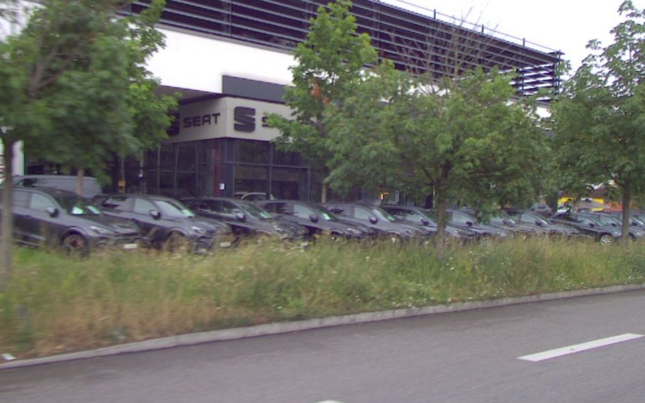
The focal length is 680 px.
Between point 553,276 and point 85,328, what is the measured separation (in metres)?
11.3

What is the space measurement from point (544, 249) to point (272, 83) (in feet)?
66.8

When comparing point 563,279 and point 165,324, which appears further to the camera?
point 563,279

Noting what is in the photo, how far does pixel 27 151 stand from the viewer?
8.42 metres

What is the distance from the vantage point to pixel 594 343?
8.83 meters

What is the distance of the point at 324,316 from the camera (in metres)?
10.2

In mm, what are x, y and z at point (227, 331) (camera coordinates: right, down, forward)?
(-1268, 1682, 8976)

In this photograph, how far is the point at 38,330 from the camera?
303 inches

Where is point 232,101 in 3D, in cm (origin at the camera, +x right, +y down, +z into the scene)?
(-428, -456, 3212)

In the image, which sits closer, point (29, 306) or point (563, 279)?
point (29, 306)

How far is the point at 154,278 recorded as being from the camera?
9392 mm

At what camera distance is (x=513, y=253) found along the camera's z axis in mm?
16383

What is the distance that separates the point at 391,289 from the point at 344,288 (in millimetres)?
1167

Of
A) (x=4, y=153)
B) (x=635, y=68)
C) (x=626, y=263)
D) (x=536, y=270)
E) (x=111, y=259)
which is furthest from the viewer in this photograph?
(x=635, y=68)

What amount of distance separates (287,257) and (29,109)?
4453 millimetres

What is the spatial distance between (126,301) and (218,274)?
4.79 feet

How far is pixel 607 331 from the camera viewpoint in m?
9.86

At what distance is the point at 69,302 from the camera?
831 centimetres

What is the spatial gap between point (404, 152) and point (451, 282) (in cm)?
293

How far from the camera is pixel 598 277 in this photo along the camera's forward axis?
55.5 ft

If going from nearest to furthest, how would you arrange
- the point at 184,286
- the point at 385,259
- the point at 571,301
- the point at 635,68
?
the point at 184,286
the point at 385,259
the point at 571,301
the point at 635,68

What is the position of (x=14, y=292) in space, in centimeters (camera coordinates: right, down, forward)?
(-397, 113, 849)

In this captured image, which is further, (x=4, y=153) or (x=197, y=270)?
(x=197, y=270)
